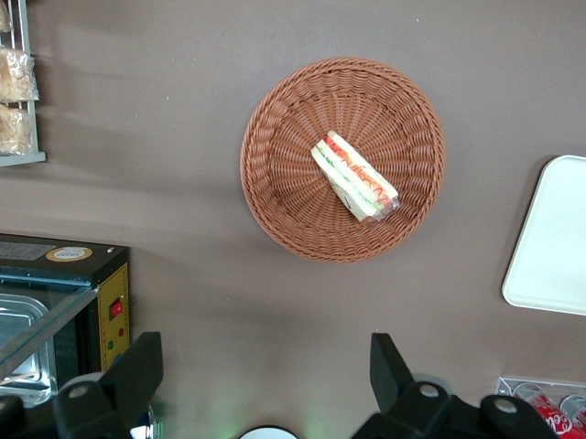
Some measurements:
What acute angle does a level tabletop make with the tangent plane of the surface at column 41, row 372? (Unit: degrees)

17

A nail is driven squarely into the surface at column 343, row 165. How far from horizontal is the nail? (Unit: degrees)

43

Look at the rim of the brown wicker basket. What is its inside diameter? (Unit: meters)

0.273

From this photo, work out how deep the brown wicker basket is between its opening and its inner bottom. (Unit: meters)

0.043

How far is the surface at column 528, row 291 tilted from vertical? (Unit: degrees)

90

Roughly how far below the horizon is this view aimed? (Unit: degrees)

74

